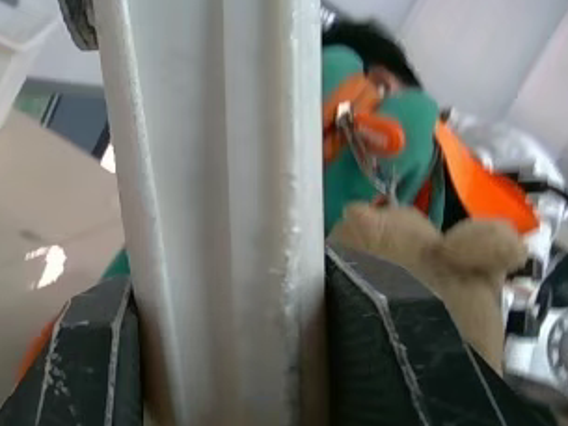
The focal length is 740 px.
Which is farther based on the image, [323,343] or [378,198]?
[378,198]

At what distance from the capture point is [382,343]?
0.074 metres

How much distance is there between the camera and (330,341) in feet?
0.296

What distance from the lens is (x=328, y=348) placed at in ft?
0.297

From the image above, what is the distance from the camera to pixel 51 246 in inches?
23.29

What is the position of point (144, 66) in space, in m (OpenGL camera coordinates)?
(-0.017, 0.018, -0.087)

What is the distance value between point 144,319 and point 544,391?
0.386 meters

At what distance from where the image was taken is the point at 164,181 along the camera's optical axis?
87 mm

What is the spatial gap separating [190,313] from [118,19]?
3.6 centimetres

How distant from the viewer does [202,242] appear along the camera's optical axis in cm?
8.7

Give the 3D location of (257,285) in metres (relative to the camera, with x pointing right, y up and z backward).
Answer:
(-0.003, -0.009, -0.086)

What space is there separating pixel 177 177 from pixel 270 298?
0.71 inches

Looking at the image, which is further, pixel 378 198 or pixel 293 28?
pixel 378 198

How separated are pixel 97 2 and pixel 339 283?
45 millimetres

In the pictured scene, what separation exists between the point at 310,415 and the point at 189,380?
0.61 inches

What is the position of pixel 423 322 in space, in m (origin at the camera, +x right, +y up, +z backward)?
(0.014, -0.011, -0.075)

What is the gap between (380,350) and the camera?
0.243 feet

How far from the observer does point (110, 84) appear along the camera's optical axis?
8.8 cm

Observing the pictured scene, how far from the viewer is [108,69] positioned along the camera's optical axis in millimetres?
88
